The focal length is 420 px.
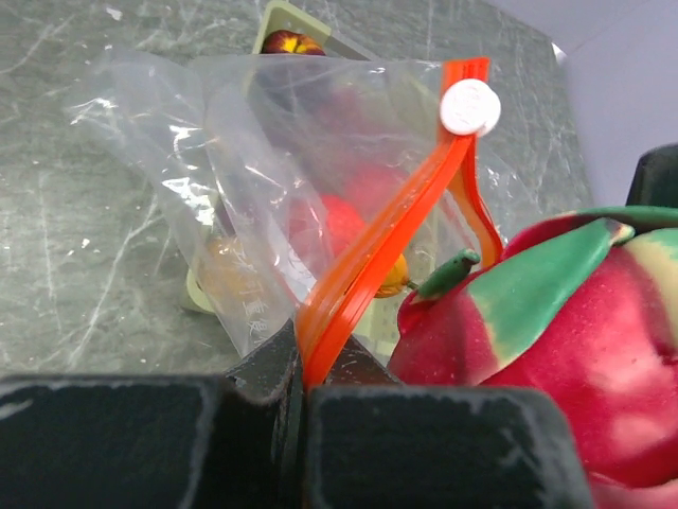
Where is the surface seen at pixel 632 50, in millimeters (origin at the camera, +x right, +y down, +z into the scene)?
(546, -383, 759)

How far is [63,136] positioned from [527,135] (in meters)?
0.660

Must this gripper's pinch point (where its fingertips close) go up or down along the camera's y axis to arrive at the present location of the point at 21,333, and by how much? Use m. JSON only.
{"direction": "down", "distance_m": 0.034}

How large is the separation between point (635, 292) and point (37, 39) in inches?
17.38

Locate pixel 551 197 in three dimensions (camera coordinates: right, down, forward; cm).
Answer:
(35.3, -9.9, 68.3)

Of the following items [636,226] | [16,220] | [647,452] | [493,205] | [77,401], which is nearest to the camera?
[77,401]

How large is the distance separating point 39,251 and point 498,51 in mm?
741

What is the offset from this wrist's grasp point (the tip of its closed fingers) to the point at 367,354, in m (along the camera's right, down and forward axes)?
(0.005, 0.003, -0.056)

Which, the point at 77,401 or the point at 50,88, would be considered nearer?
the point at 77,401

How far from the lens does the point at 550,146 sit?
72.6 cm

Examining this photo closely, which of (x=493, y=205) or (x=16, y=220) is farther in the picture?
(x=493, y=205)

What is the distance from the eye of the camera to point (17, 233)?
0.298m

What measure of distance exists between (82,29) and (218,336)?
29.5 centimetres

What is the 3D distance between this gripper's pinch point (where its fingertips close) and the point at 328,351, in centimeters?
5.9

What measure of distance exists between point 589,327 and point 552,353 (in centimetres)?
1.1

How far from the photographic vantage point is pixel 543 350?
10.0cm

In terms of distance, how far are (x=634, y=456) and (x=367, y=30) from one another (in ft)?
1.903

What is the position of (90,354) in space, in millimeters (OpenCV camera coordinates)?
(-182, 72, 302)

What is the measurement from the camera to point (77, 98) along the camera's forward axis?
13.52 inches

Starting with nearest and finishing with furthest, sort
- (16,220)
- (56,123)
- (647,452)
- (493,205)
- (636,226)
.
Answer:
(647,452), (636,226), (16,220), (56,123), (493,205)

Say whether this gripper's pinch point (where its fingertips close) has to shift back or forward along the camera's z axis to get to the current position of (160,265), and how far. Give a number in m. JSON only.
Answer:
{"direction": "forward", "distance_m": 0.194}

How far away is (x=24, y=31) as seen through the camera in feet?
1.101

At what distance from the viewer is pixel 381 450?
0.032 meters

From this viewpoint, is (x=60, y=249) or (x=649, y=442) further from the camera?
(x=60, y=249)

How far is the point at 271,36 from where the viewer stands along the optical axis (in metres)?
0.372

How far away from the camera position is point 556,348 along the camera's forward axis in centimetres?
10.0

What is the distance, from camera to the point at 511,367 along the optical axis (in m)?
0.101
